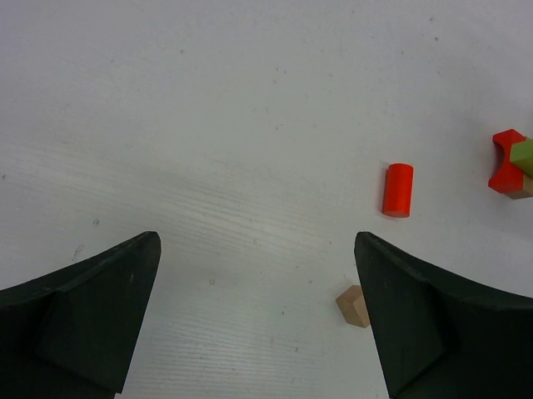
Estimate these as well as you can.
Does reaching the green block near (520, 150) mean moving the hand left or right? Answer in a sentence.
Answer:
To center on the green block near (520, 150), the arm must translate right.
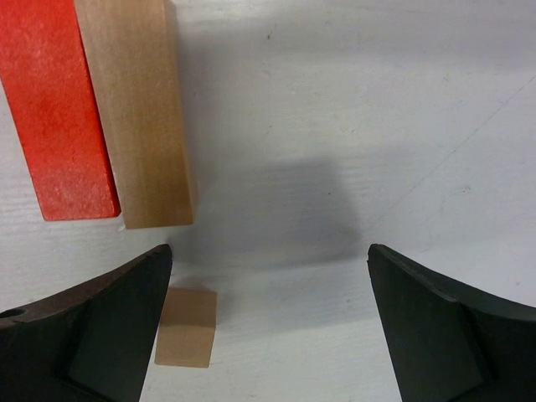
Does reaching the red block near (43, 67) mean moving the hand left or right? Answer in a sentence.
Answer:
To center on the red block near (43, 67), the arm must translate left.
